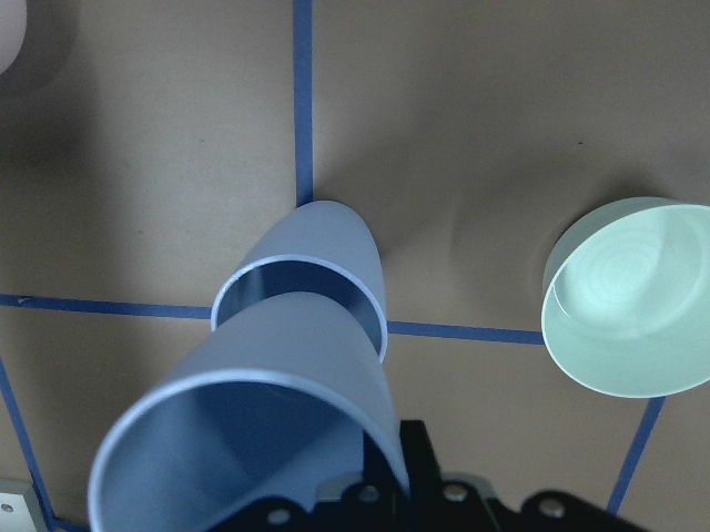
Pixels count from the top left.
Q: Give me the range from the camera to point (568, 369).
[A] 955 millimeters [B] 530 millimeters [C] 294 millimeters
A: C
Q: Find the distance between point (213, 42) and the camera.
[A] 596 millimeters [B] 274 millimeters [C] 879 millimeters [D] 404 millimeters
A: B
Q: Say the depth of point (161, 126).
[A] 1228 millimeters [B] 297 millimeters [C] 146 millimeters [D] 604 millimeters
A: B
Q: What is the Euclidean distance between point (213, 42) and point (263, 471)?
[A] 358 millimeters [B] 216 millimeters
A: B
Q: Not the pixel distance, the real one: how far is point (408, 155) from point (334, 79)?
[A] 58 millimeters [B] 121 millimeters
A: A
